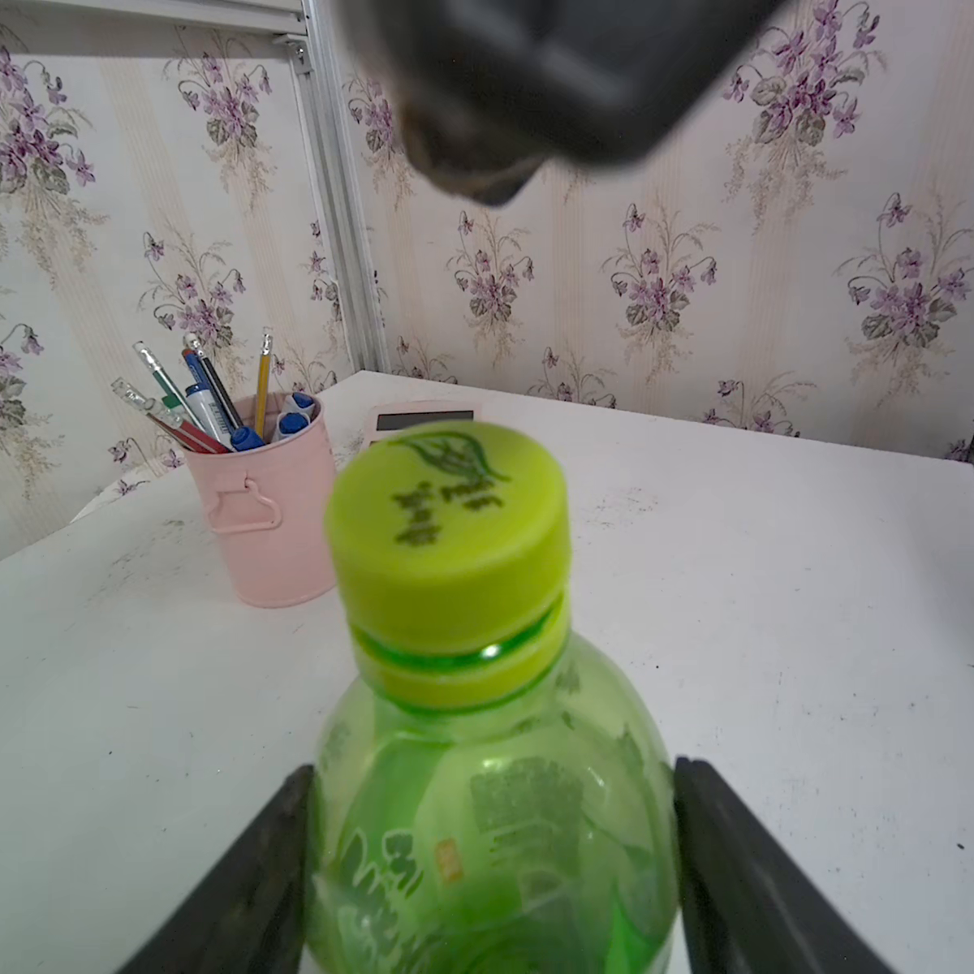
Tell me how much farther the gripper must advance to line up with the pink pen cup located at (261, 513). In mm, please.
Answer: 239 mm
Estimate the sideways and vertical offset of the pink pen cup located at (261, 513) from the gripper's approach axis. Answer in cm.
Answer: left: 15.5 cm, down: 8.6 cm
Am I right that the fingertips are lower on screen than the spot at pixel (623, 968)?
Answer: no
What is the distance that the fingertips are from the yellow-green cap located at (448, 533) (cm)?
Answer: 5.5 cm
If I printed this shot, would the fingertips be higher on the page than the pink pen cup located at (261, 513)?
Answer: no
